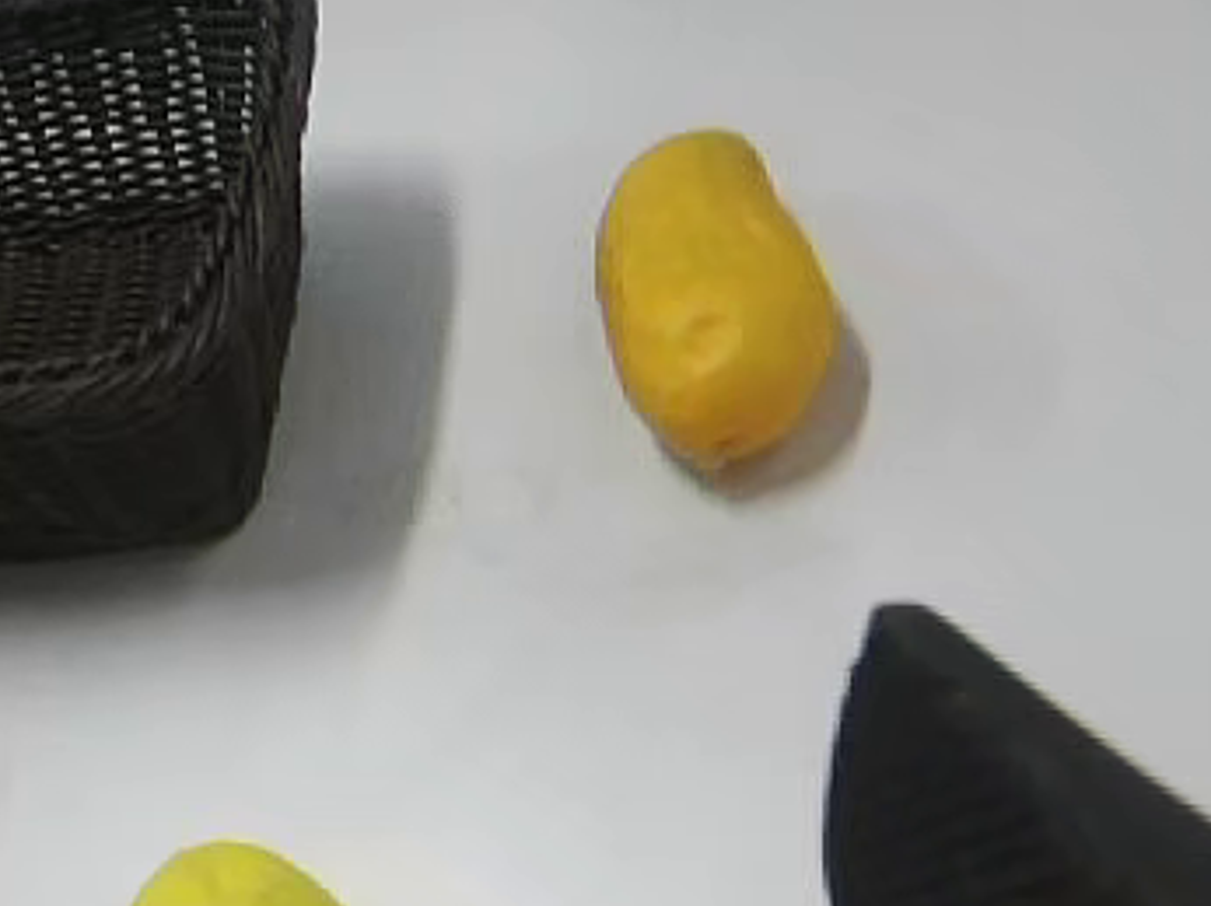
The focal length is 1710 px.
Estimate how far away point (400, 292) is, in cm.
54.7
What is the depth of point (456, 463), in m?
0.49
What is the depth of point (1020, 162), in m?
0.52
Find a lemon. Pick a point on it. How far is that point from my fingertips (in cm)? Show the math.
Where the fingertips would meet: pixel (397, 765), depth ≈ 12.1 cm
Lemon: pixel (722, 313), depth ≈ 44.2 cm
Ahead = object depth - fingertip depth = 44.2 - 12.1 = 32.1 cm
Right of the fingertips ≈ 8.1 cm
Down from the fingertips ≈ -4.9 cm
Straight-line distance = √(ahead² + right² + down²) = √(32.1² + 8.1² + (-4.9)²) = 33.5 cm
